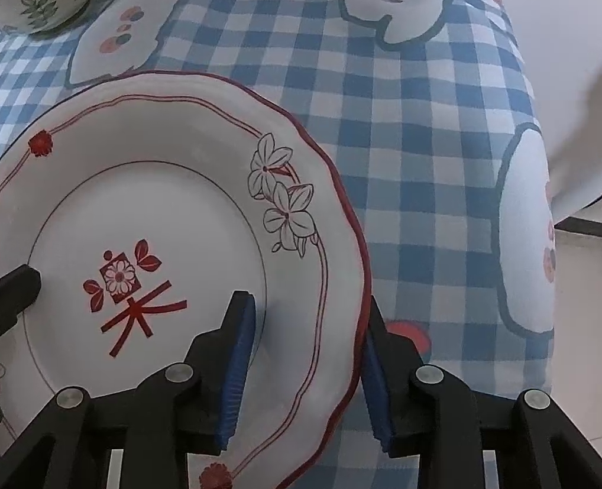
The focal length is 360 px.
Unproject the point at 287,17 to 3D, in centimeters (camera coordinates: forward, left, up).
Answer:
(18.0, 0.8, 12.9)

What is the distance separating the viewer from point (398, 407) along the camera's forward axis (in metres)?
0.073

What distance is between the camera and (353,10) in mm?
178

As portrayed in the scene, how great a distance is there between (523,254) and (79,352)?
0.189 metres

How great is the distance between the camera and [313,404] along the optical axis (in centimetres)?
9.5

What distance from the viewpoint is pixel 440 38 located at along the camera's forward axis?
0.166m

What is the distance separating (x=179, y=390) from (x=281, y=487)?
44mm

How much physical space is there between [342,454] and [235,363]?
2.53 inches

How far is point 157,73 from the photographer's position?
0.128 m

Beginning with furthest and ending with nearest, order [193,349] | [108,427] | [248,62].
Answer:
[248,62], [193,349], [108,427]

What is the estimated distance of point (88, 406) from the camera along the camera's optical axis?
0.216ft

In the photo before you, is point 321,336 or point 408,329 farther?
point 408,329

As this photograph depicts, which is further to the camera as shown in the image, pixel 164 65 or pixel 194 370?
pixel 164 65

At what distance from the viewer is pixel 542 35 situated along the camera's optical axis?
328mm

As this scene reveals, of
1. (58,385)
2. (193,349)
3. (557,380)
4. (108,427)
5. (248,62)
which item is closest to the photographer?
(108,427)

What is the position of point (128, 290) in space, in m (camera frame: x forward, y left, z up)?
(0.132, 0.068, -0.019)

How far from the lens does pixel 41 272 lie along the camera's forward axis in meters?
0.133

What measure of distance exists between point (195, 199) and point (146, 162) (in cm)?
2.8

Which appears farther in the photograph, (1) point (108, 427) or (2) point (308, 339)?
(2) point (308, 339)

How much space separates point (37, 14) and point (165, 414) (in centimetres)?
24.4

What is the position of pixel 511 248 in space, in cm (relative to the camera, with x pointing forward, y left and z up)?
(13.6, -8.9, -0.3)

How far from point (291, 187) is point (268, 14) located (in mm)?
133

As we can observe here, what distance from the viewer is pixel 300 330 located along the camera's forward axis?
10.7 centimetres
